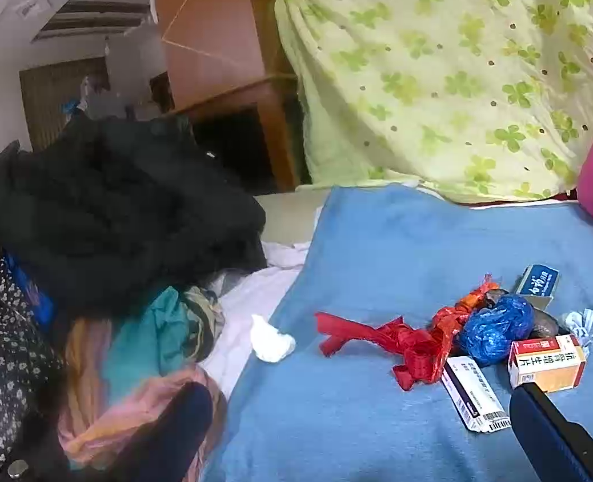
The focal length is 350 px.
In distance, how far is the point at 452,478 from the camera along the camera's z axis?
0.818 feet

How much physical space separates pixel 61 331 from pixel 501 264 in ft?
2.452

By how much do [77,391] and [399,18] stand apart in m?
1.272

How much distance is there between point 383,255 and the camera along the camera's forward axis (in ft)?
2.283

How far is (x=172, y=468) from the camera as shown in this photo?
3.13 inches

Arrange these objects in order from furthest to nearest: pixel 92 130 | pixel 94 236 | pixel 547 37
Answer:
pixel 547 37, pixel 92 130, pixel 94 236

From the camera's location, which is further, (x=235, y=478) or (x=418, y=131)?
(x=418, y=131)

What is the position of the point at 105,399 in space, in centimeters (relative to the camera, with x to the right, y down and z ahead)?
(-28.1, 20.8, 40.8)

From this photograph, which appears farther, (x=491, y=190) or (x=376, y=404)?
(x=491, y=190)

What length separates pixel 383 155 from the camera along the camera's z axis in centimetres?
108.1

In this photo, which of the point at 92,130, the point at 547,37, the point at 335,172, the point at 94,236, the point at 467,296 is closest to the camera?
the point at 467,296

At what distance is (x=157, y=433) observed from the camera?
0.081 m

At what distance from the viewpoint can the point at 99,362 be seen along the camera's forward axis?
1.466 ft

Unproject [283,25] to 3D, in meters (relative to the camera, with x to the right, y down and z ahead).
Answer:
(-0.079, -0.767, 1.083)

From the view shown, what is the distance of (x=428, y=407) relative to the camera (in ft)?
1.083

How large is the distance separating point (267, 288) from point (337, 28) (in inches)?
35.74

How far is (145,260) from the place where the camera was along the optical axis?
0.590 meters

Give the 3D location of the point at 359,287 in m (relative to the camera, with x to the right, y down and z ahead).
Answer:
(0.110, 0.082, 0.609)

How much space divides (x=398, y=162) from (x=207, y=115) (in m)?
0.650

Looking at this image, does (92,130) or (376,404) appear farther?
(92,130)

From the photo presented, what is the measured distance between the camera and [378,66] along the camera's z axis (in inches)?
40.61

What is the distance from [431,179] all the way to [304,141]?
0.489 metres

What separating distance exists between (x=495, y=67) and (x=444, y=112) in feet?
0.802
